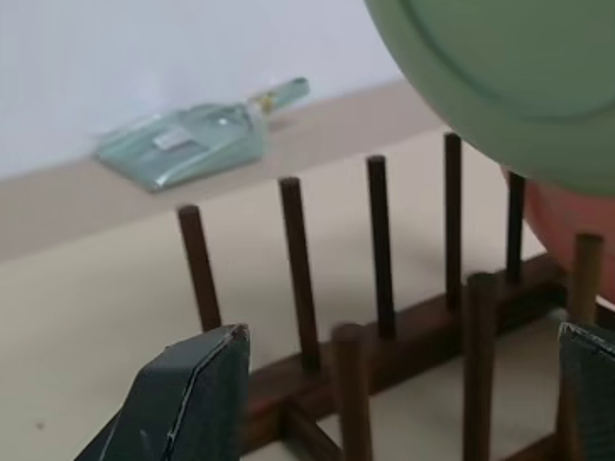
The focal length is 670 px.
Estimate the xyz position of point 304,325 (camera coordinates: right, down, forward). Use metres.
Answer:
(-0.001, 0.036, 0.254)

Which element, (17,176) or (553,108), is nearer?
(553,108)

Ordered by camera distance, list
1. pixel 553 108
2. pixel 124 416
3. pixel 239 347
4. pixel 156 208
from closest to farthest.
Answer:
pixel 124 416, pixel 239 347, pixel 553 108, pixel 156 208

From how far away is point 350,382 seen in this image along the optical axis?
0.150m

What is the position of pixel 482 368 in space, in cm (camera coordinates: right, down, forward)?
(4.4, 3.5, 16.5)

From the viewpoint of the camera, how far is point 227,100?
2.249 feet

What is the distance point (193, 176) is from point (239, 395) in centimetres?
45.4

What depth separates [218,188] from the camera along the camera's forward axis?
0.523 meters

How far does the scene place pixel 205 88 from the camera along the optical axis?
2.197 feet

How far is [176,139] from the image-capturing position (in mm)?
586

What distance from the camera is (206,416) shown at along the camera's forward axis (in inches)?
3.14

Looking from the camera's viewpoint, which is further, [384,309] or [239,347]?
[384,309]

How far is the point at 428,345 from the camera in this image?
0.908 ft

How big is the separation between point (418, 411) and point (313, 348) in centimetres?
4.8

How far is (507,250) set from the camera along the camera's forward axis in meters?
0.303

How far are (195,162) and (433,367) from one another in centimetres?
31.7
